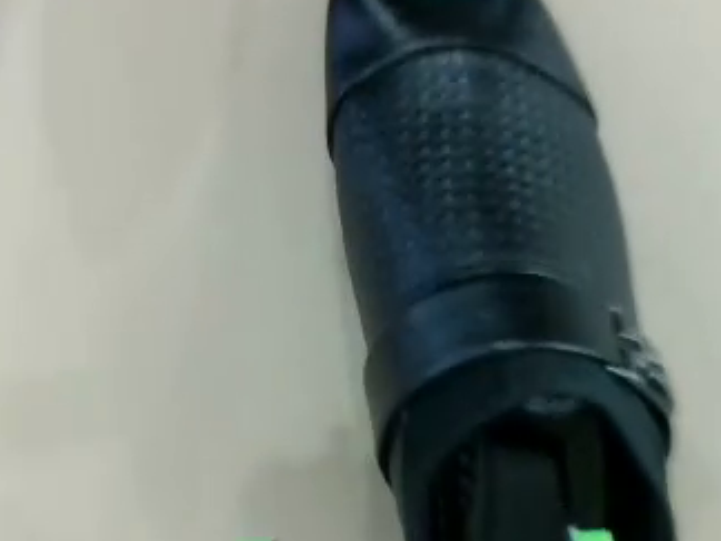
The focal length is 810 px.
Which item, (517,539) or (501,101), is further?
(501,101)

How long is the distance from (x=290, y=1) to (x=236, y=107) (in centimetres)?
4.2

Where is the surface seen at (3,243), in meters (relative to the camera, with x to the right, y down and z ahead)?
(-0.130, -0.012, 0.275)

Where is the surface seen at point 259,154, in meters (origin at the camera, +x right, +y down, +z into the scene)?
(-0.034, -0.039, 0.272)

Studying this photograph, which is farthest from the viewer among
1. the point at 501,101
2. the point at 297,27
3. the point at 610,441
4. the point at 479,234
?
the point at 297,27

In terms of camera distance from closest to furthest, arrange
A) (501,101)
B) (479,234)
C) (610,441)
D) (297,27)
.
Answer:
1. (610,441)
2. (479,234)
3. (501,101)
4. (297,27)

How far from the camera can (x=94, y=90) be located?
0.274 meters

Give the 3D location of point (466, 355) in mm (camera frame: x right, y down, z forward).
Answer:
(24, 19, 185)

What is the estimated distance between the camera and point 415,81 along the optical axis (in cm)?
22.8

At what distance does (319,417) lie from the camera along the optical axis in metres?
0.271

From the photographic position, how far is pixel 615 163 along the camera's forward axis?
0.268m

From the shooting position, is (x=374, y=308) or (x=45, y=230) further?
(x=45, y=230)

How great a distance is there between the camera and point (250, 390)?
27.2cm

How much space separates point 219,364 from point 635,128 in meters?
0.165

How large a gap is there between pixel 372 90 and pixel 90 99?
10.9 centimetres

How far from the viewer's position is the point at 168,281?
27.3cm

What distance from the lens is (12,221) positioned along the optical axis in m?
0.275

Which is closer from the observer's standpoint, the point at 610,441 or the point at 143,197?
the point at 610,441

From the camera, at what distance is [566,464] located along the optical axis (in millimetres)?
182

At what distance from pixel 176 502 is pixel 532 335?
0.499ft

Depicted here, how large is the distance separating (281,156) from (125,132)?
56mm

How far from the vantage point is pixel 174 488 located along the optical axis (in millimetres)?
273

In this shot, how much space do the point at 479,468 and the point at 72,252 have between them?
6.59 inches
